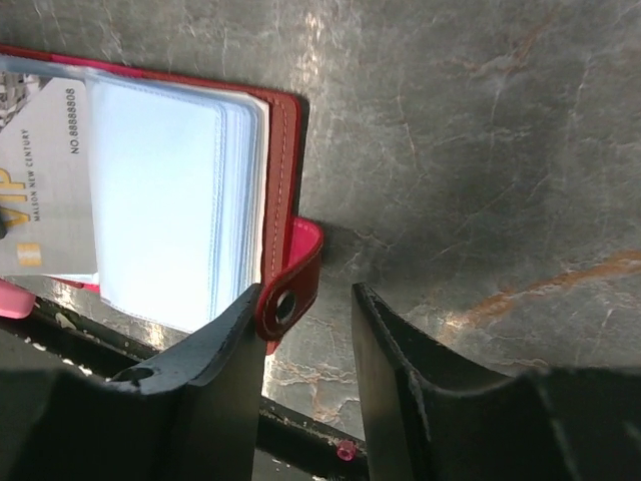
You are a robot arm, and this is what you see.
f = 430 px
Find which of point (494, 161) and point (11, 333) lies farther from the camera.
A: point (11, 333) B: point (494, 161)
A
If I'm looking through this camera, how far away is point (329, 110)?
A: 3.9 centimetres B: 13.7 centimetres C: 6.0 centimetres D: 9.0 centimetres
B
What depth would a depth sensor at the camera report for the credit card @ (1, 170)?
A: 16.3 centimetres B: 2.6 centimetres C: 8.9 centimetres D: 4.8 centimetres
A
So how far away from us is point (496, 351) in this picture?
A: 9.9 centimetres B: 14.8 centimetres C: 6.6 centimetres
B
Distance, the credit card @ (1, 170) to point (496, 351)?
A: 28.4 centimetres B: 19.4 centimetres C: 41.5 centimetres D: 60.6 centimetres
B
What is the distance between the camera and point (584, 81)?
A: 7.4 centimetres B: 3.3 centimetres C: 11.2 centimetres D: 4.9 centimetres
C
